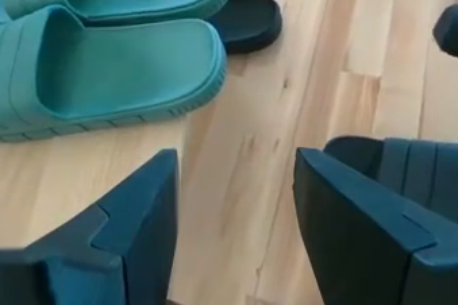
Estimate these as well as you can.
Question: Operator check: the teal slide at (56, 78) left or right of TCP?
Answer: left

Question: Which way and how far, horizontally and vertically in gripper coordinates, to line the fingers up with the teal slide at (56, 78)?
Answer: 128 mm left, 57 mm down

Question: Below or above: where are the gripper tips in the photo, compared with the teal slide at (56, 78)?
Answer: below

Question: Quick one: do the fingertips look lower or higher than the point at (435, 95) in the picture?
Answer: lower

